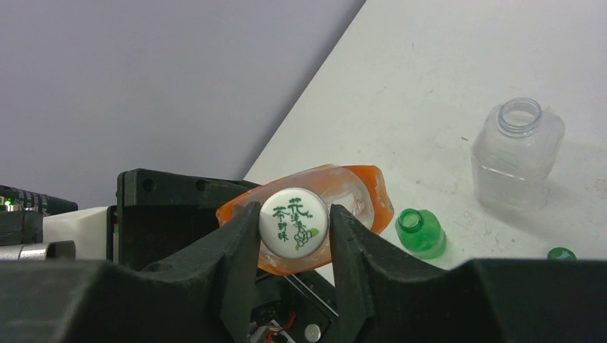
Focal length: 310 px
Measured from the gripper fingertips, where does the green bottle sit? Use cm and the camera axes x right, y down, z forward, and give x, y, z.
(15.3, 6.0, 24.1)
